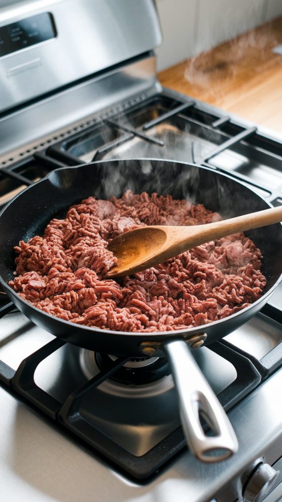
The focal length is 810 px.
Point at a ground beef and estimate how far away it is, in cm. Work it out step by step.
Pixel: (139, 293)
Opposite edges: (17, 262), (264, 277)
Span in the image = sqrt((264 - 17)**2 + (277 - 262)**2) = 247 px
Physical span ~ 27.5 cm
Depth = focal length * physical span / span in the image = 810 * 27.5 / 247 = 90.2 cm
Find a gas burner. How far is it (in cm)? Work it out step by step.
Pixel: (128, 373)
Opposite edges: (79, 364), (172, 381)
Span in the image = sqrt((172 - 79)**2 + (381 - 364)**2) = 95 px
Physical span ~ 9.8 cm
Depth = focal length * physical span / span in the image = 810 * 9.8 / 95 = 83.6 cm
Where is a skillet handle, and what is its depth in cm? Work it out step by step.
Pixel: (201, 405)
Opposite edges: (172, 341), (220, 460)
Span in the image = sqrt((220 - 172)**2 + (460 - 341)**2) = 128 px
Physical span ~ 10.7 cm
Depth = focal length * physical span / span in the image = 810 * 10.7 / 128 = 67.7 cm
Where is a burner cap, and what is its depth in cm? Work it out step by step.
Pixel: (135, 369)
Opposite edges: (97, 363), (169, 372)
Span in the image = sqrt((169 - 97)**2 + (372 - 363)**2) = 73 px
Physical span ~ 7.6 cm
Depth = focal length * physical span / span in the image = 810 * 7.6 / 73 = 84.3 cm
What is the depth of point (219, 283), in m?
0.903
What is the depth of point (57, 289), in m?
0.874
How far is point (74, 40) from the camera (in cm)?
116.8
